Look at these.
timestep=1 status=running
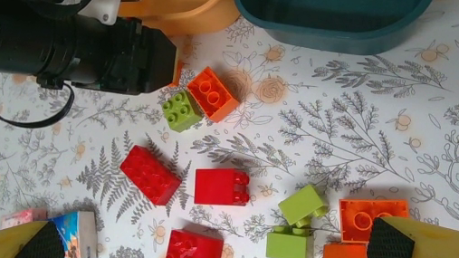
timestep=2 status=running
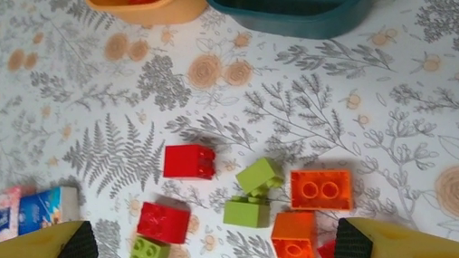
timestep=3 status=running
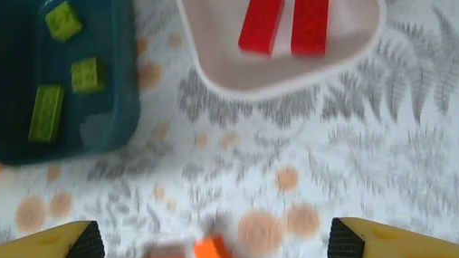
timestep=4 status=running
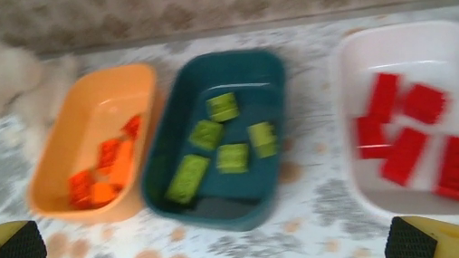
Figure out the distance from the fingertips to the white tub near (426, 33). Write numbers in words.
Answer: eighteen inches
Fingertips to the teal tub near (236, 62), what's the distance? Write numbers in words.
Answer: seventeen inches
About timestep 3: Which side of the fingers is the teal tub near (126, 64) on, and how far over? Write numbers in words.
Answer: left: three inches
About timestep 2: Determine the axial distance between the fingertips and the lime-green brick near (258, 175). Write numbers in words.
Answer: seven inches
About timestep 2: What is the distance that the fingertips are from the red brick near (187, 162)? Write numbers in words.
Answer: ten inches
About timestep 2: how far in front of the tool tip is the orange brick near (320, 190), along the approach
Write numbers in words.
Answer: six inches
